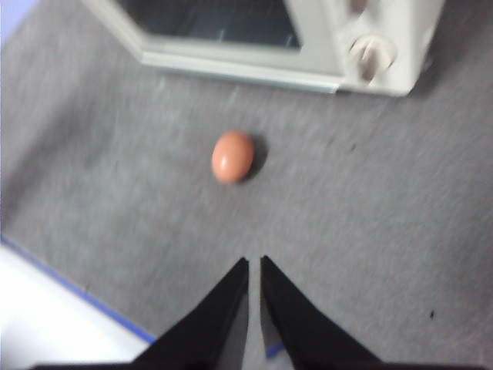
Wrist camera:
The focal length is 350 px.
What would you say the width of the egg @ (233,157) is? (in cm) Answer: 4 centimeters
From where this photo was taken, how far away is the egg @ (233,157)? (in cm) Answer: 36 centimeters
